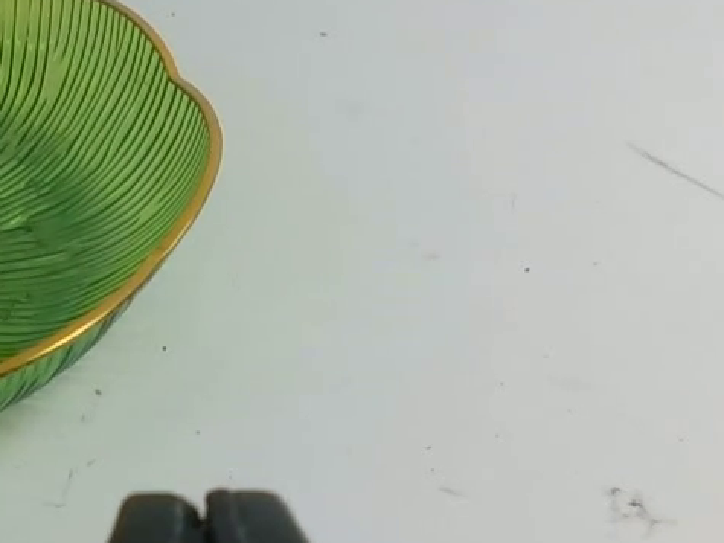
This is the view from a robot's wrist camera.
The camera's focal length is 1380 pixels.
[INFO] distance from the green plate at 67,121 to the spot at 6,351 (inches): 4
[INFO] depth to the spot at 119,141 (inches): 16
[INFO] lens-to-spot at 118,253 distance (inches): 14
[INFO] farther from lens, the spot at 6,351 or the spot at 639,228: spot at 639,228
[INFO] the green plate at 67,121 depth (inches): 16
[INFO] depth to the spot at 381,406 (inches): 14
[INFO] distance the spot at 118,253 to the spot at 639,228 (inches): 6
